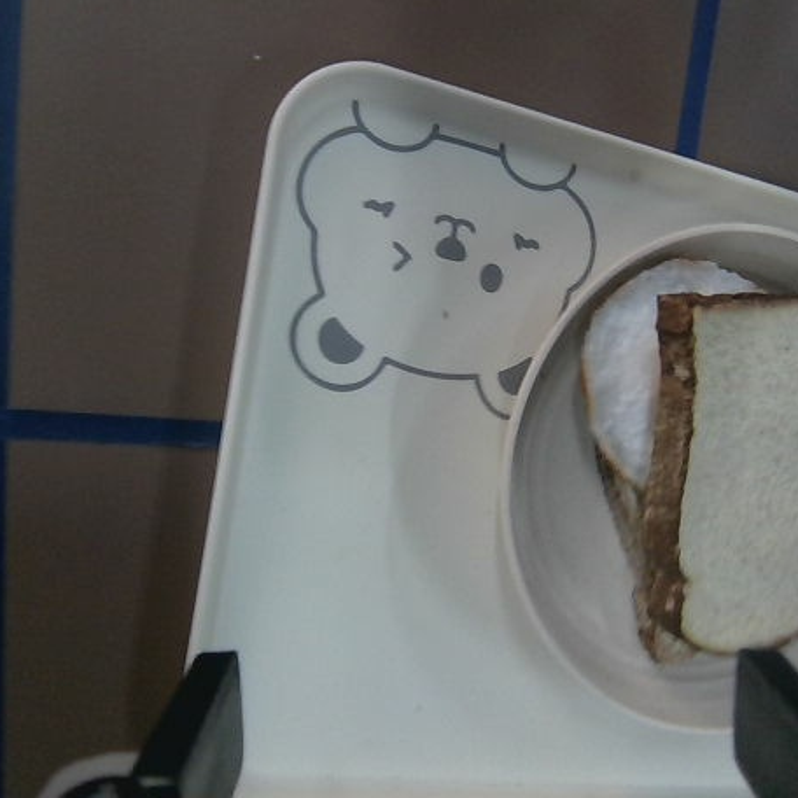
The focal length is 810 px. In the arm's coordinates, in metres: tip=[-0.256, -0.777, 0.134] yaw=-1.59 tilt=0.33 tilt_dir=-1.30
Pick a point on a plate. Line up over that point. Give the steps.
Plate: at (571, 569)
Spot straight below the gripper: (338, 537)
Offset right in the picture: about 0.092 m
Offset up in the picture: about -0.021 m
Picture right, in the arm's axes = (cos(yaw), sin(yaw)) = (cos(-1.59), sin(-1.59)) = (-0.019, -1.000)
Picture up, in the arm's axes = (-sin(yaw), cos(yaw)) = (1.000, -0.019)
Move = offset right * picture right + offset up * picture up = 0.092 * (-0.019, -1.000) + (-0.021) * (1.000, -0.019) = (-0.023, -0.092) m
Target = tip + move = (-0.256, -0.777) + (-0.023, -0.092) = (-0.279, -0.869) m
Length of the move = sqrt((-0.023)^2 + (-0.092)^2) = 0.095 m
Lined up before the move (within 0.02 m)? 0.095 >= 0.02, so no
